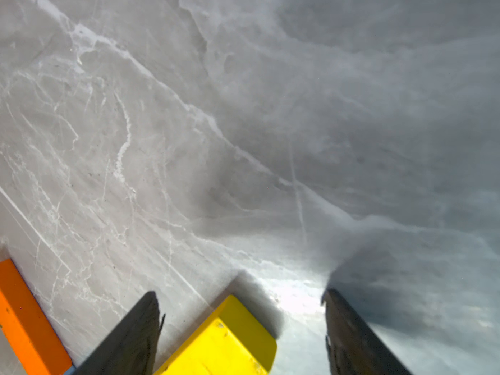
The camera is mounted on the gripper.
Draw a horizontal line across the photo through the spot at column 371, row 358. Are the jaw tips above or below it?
above
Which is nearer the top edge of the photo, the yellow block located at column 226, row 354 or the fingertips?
the fingertips
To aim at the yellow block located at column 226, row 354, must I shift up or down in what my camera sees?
down
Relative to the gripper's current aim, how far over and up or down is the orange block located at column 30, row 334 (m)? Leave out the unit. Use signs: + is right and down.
(-0.150, 0.086)
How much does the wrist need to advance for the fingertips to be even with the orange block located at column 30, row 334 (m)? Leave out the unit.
0.039
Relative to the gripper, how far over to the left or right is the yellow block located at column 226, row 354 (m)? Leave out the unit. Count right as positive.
-0.007
